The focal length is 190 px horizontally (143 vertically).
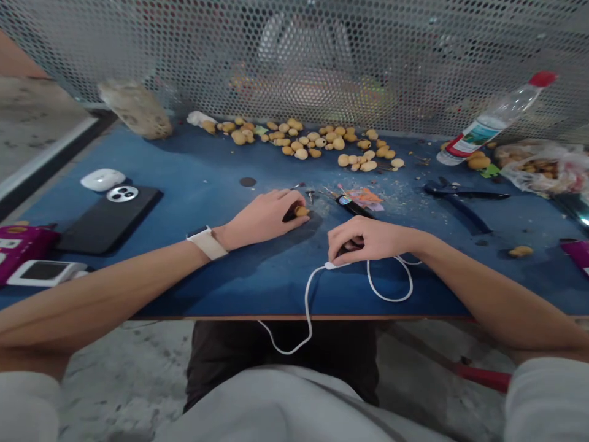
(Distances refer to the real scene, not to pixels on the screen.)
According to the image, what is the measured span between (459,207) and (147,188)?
2.038ft

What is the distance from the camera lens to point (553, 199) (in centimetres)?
41.9

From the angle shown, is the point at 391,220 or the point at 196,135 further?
the point at 196,135

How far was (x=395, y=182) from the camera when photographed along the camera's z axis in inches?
16.51

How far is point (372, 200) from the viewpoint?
384 mm

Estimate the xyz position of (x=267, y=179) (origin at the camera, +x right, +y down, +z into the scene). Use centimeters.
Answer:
(-5.4, -11.4, 40.4)

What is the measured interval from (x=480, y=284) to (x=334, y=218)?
23.3 centimetres

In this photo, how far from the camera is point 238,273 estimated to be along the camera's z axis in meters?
0.29

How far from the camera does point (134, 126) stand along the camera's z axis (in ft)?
1.42

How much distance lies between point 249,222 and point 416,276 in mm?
287

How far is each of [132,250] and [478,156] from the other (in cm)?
77.2

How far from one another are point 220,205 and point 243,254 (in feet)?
0.44

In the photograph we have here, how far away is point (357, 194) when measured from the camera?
1.278 ft

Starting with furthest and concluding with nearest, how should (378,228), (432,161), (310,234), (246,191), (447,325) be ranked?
(447,325)
(432,161)
(246,191)
(310,234)
(378,228)

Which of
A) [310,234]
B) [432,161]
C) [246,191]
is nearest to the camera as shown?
[310,234]

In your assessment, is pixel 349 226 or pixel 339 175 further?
pixel 339 175

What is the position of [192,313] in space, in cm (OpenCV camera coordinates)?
(-13.4, 16.2, 25.9)

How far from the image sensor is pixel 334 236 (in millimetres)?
284

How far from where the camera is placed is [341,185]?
40.2 centimetres

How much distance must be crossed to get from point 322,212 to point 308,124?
0.35 metres

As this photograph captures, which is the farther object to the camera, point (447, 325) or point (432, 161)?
point (447, 325)

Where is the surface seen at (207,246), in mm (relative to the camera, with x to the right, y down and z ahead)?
(-109, 44, 251)

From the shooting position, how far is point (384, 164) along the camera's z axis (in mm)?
455
